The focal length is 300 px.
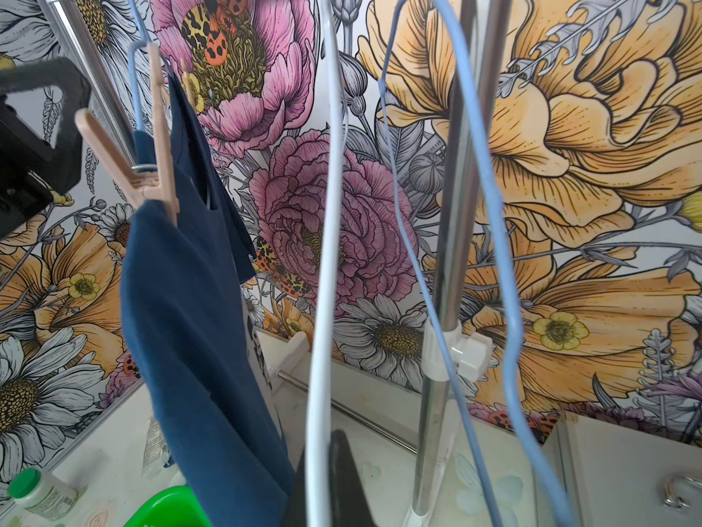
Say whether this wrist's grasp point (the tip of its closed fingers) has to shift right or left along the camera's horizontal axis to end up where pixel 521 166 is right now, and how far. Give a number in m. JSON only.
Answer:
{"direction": "right", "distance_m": 0.197}

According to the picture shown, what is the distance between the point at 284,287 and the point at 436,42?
51.0cm

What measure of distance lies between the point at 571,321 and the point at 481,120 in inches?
14.91

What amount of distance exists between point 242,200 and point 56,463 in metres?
0.673

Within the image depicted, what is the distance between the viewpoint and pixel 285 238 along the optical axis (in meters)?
0.589

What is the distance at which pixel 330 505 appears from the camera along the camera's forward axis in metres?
0.063

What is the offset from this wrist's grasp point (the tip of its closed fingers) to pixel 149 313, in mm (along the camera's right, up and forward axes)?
(-75, 35, 21)

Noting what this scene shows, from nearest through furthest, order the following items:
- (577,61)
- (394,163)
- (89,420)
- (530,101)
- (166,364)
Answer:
(166,364)
(577,61)
(530,101)
(394,163)
(89,420)

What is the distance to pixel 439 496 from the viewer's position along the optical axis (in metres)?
0.490

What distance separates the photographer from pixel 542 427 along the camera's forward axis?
538mm

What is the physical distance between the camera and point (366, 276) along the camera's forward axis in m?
0.545

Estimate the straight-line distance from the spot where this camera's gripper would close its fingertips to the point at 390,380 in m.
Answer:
0.617

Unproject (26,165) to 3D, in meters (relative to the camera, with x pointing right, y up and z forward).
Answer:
(-0.198, 0.056, 0.165)

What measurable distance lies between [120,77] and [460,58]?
706mm

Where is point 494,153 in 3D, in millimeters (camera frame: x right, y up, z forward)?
(161, 116, 358)

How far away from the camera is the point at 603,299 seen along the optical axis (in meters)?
0.385

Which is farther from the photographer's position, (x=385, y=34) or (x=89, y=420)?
(x=89, y=420)

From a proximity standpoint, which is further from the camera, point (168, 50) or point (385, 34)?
point (168, 50)

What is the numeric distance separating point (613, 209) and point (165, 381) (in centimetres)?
42.5

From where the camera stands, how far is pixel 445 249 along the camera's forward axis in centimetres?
19.0

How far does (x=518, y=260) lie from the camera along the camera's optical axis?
16.00 inches

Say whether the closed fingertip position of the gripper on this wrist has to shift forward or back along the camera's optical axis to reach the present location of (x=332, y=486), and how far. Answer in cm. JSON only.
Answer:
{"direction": "back", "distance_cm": 2.5}

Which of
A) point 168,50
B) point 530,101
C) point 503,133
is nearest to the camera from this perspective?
point 530,101

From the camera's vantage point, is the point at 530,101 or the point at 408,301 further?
the point at 408,301

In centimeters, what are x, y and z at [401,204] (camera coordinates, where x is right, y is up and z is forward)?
(7.1, 7.8, 44.1)

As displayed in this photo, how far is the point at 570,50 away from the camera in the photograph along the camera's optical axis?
292 millimetres

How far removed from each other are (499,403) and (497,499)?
0.141m
